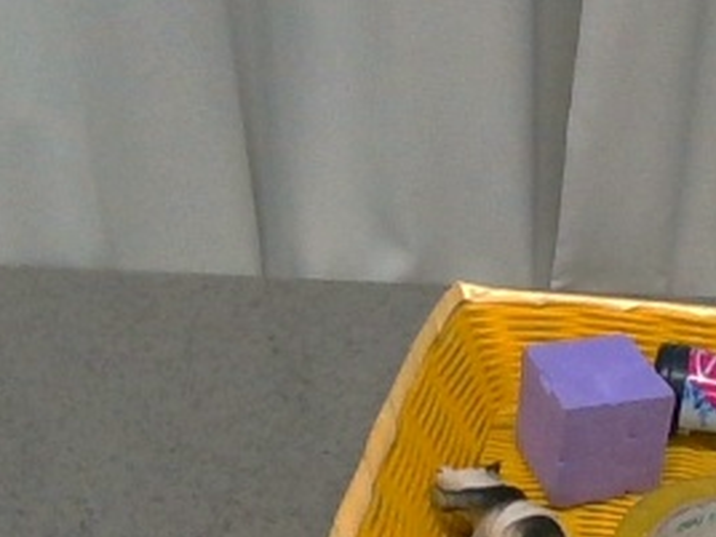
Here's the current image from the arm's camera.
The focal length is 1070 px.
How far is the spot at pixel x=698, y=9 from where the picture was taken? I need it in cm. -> Roughly 62.0 cm from the viewpoint.
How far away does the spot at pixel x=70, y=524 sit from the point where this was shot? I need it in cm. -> Roughly 53.3 cm from the viewpoint.
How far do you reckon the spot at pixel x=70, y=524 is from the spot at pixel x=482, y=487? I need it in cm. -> About 20.3 cm apart.
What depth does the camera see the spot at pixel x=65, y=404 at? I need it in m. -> Around 0.628 m.
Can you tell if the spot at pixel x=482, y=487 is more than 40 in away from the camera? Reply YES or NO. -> NO.
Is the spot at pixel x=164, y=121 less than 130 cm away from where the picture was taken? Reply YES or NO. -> YES.
